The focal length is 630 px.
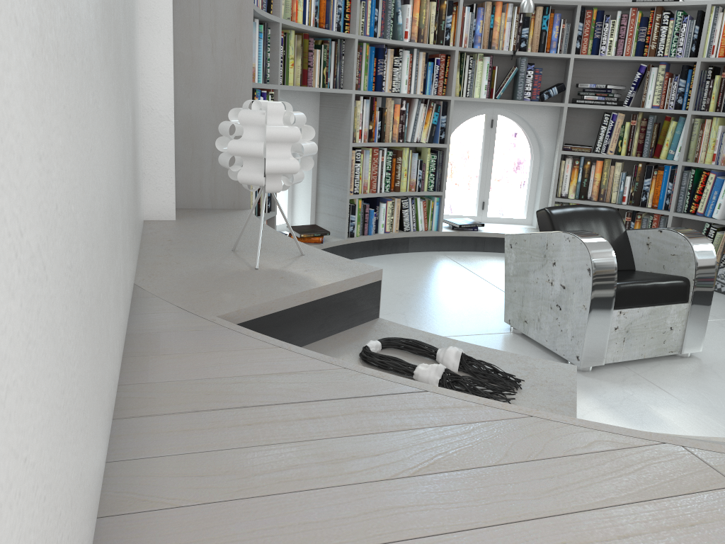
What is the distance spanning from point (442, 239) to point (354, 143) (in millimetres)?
1215

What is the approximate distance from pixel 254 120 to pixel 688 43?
4032 millimetres

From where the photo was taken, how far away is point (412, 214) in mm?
5189

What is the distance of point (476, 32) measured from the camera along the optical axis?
497cm

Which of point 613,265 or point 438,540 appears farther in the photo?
point 613,265

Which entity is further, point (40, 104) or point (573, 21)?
point (573, 21)

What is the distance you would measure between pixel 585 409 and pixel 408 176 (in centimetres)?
279

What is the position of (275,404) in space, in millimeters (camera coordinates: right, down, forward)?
(-161, 278, 1155)

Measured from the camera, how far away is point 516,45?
5046 millimetres

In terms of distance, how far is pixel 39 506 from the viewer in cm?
47

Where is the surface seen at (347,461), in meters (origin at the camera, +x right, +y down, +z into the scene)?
(-0.02, 0.33, 0.99)

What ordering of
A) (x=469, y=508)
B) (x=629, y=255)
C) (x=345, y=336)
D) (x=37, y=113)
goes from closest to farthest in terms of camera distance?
(x=37, y=113)
(x=469, y=508)
(x=345, y=336)
(x=629, y=255)

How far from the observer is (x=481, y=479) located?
0.96 meters

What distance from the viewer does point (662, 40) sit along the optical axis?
474 cm

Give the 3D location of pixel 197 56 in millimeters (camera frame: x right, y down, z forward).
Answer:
(-727, -869, 2771)

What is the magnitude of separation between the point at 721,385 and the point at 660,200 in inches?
89.9

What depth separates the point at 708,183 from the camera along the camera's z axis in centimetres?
469

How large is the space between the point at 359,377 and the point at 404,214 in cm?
393

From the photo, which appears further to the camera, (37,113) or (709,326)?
(709,326)

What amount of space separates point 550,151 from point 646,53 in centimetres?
107

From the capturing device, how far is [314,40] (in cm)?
446

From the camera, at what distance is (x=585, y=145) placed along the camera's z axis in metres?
5.27

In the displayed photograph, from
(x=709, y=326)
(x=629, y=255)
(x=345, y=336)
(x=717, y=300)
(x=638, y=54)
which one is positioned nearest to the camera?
(x=345, y=336)
